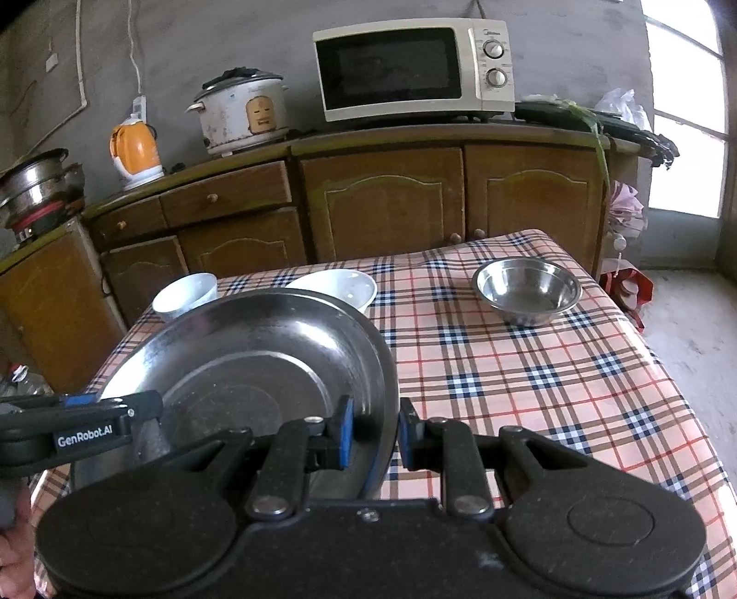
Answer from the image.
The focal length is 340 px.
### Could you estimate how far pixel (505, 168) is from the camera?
67.6 cm

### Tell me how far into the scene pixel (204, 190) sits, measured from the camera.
73.4 cm

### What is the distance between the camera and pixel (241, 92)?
73.4 cm

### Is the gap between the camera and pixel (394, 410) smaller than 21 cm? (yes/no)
yes

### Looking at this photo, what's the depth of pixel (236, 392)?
18.6 cm

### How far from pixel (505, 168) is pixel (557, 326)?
42.1 cm

